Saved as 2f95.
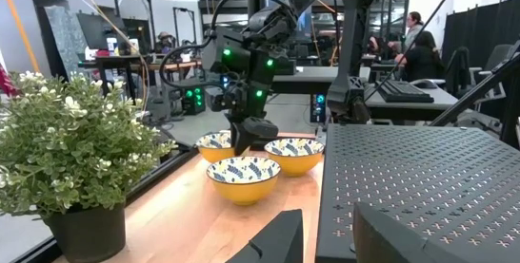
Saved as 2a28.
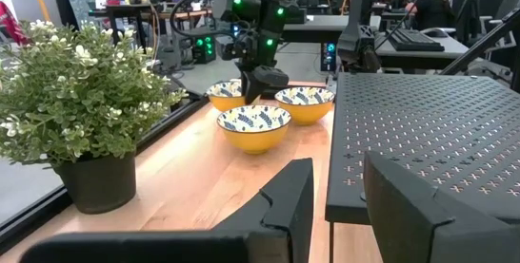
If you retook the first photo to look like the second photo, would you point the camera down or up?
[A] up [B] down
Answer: [B]
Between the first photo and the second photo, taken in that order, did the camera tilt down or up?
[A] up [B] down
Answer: [B]
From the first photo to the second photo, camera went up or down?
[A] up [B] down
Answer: [B]
